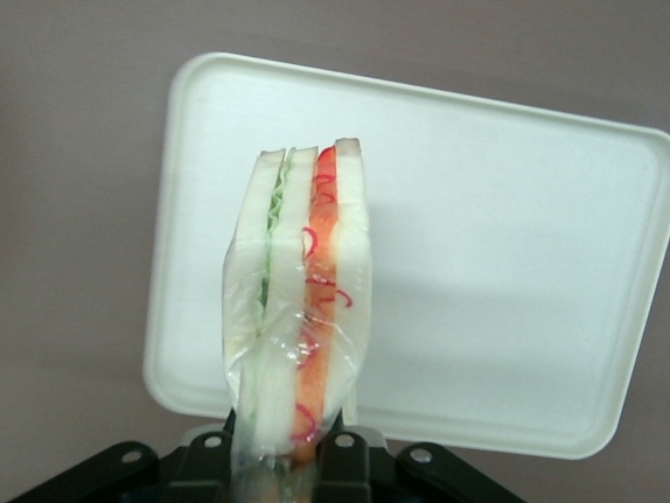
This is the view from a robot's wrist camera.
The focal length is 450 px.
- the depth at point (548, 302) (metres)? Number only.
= 0.360
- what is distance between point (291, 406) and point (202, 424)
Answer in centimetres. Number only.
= 26.7
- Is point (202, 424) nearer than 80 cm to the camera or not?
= Yep
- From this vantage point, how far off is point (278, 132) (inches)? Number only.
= 13.0
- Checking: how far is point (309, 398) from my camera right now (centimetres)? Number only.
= 12.8
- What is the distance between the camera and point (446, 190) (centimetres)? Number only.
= 34.3
